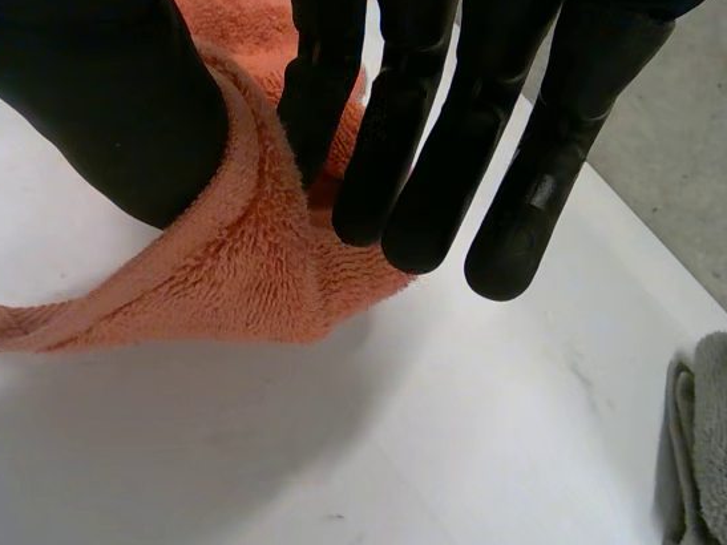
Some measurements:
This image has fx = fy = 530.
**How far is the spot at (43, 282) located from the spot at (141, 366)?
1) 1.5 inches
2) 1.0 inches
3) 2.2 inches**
1) 1.5 inches

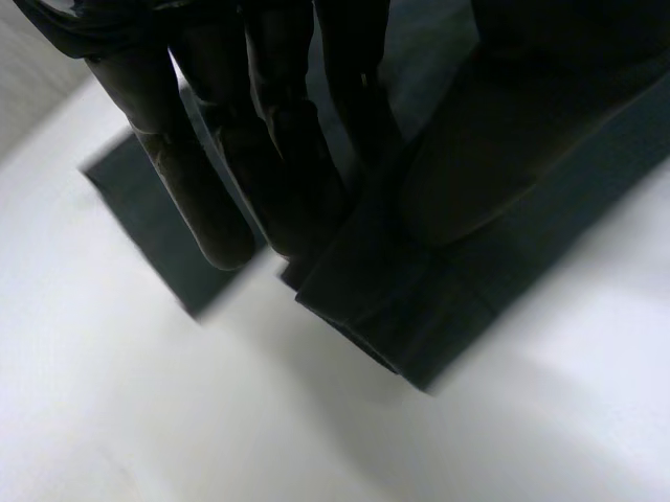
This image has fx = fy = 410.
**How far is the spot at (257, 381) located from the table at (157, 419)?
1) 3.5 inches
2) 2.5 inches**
2) 2.5 inches

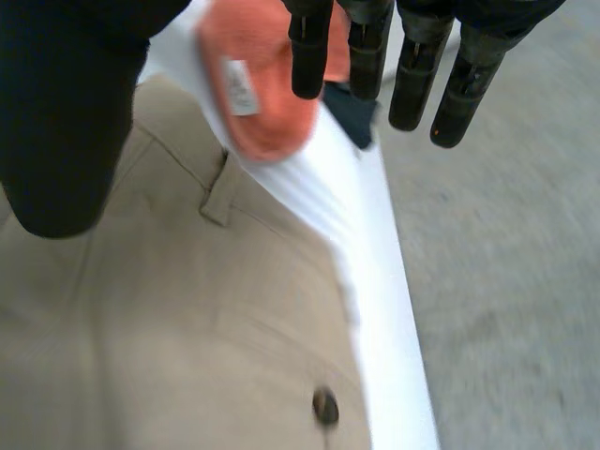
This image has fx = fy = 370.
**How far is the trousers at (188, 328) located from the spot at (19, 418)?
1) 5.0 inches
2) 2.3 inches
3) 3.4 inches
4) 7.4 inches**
3) 3.4 inches

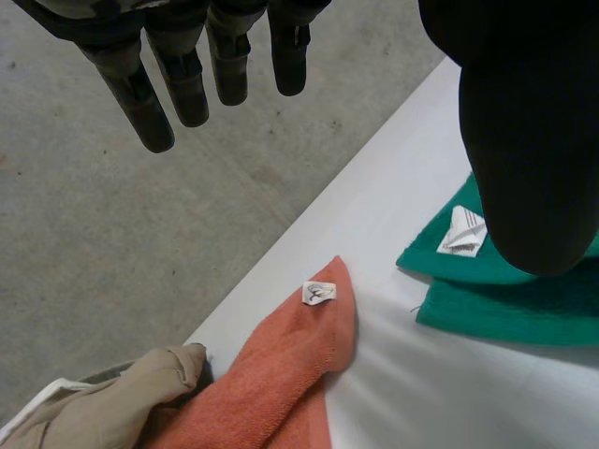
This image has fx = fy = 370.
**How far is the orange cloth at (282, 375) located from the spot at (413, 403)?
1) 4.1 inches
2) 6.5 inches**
1) 4.1 inches

